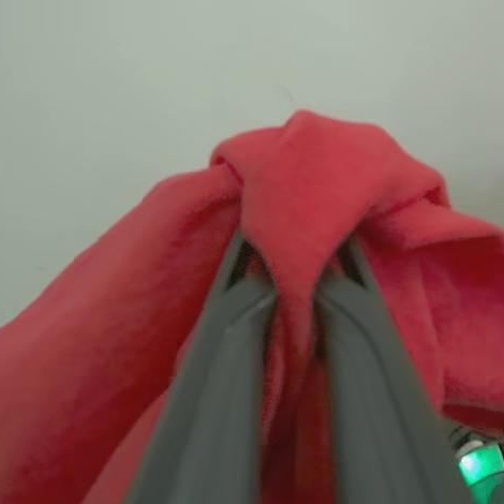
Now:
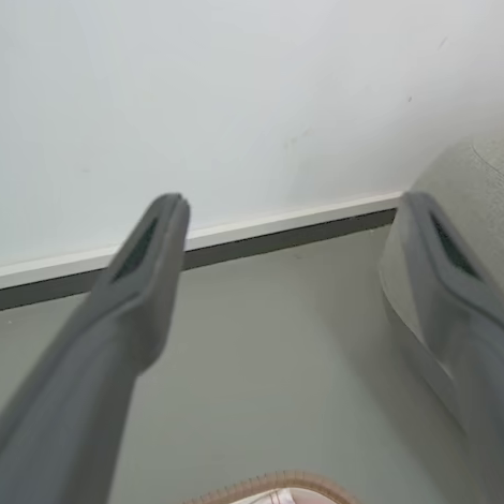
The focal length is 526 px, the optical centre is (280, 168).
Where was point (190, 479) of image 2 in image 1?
out of view
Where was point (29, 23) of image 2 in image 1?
out of view
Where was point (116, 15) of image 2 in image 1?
[65, 136]
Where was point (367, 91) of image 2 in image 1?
hidden
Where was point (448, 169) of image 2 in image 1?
hidden
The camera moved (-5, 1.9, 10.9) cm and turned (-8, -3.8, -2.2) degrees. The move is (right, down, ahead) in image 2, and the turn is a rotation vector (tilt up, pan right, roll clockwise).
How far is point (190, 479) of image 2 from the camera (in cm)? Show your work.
Same point in image 1: out of view, so can't triangulate
Estimated depth ≈ 53.6 cm
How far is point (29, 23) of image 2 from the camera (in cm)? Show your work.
Same point in image 1: out of view, so can't triangulate
Estimated depth ≈ 51.0 cm
